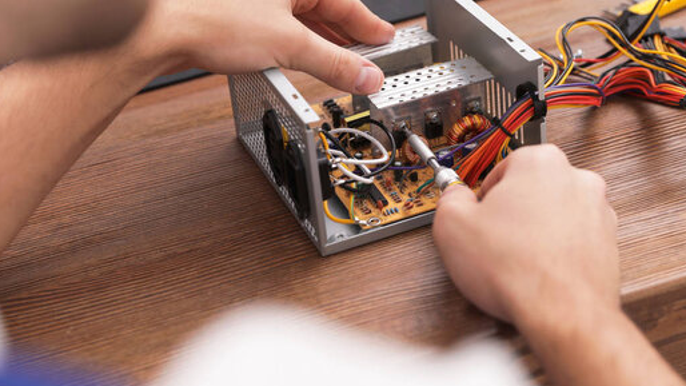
How long is the metal casing of power supply at (445, 46) please? A rough figure will do. Tell me briefly.
About 15 cm.
